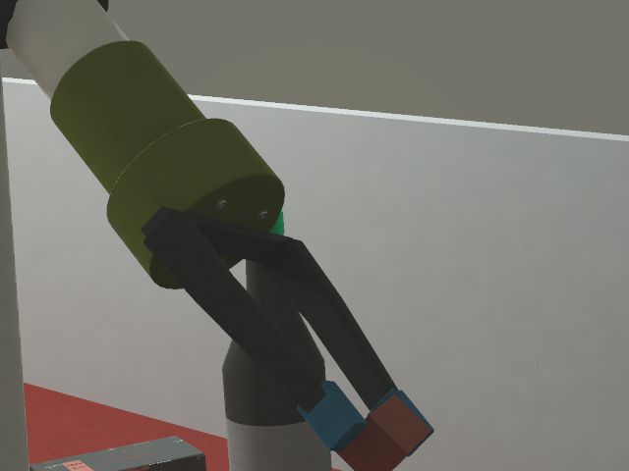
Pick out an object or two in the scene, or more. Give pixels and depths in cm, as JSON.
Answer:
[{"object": "block", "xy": [385, 438], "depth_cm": 85.3}]

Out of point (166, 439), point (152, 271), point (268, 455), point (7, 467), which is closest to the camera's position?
point (152, 271)

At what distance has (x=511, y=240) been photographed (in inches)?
66.91

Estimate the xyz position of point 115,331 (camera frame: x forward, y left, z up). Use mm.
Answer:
(2133, 200, -96)

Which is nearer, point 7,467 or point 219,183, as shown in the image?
point 219,183

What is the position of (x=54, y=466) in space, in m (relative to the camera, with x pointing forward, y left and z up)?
(1.731, 0.212, -0.188)

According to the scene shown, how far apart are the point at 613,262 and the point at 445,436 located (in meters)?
0.259

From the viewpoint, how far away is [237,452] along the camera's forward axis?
1558 millimetres

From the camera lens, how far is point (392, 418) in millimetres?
870

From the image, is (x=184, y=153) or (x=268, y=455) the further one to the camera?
(x=268, y=455)

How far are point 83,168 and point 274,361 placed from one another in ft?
4.220

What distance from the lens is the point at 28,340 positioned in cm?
225.4

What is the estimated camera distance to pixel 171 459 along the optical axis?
172.9cm

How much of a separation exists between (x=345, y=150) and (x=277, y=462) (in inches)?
14.72

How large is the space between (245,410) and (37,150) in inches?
27.87

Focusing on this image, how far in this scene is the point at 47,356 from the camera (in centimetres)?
223.4

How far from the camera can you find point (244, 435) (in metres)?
1.548

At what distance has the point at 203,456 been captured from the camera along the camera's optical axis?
1.741 m
